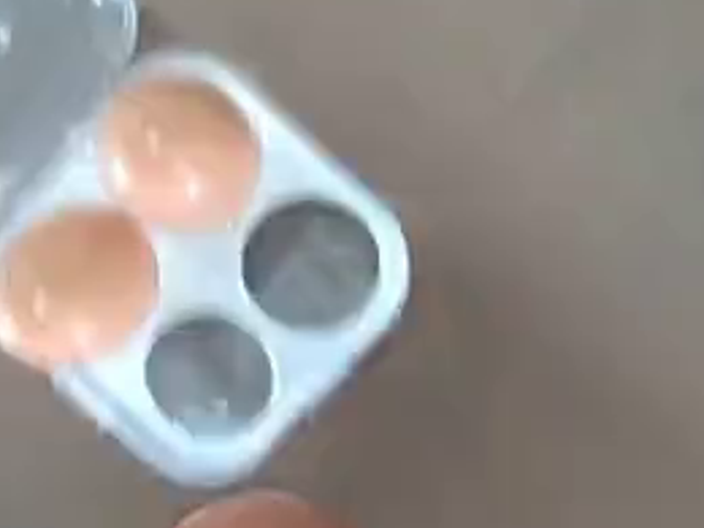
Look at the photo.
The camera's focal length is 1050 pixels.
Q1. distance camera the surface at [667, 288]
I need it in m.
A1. 0.324m.

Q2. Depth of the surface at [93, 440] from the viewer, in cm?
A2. 34.9cm.

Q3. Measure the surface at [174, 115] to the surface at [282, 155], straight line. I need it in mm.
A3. 35mm.

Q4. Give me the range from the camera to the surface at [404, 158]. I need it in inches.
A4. 12.8in.

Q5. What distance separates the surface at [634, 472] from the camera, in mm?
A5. 333mm.

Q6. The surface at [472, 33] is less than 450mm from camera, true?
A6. Yes.

